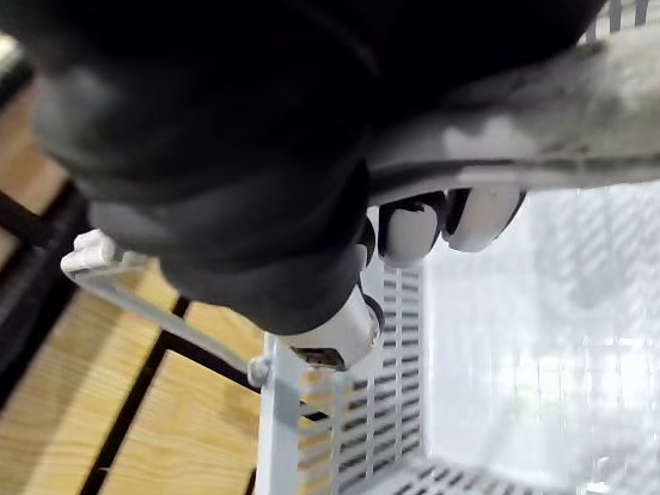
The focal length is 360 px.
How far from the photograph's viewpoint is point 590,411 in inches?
10.78

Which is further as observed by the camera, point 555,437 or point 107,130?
point 555,437

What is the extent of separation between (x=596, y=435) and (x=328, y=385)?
214 millimetres

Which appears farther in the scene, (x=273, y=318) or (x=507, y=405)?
(x=507, y=405)

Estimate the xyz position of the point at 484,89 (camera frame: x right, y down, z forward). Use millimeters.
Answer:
(27, -28, 64)

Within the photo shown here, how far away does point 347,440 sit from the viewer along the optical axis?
261 millimetres

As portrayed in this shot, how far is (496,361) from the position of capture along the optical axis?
12.46 inches

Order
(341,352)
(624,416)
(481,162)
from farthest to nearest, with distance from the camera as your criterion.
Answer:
1. (624,416)
2. (341,352)
3. (481,162)

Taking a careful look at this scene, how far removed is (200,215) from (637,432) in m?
0.348

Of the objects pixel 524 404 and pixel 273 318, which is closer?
pixel 273 318

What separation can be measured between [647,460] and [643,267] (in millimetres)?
142

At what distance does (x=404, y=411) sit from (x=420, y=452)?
4.2 centimetres

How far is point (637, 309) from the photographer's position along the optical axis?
10.73 inches

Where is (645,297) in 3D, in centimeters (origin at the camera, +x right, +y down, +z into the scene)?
(24.2, 3.8, 27.1)

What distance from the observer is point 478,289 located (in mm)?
321

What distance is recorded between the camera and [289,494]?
8.24 inches

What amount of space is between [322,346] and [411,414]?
279mm

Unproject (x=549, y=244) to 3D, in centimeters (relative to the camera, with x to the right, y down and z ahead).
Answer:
(18.3, -0.2, 29.9)

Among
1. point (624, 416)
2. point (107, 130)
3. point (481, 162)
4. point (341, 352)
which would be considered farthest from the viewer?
point (624, 416)

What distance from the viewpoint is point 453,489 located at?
27.4 centimetres

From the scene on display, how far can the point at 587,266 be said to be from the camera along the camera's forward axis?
0.295 metres

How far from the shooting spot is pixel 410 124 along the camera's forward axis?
2.70 inches

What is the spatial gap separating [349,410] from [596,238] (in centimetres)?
24.4
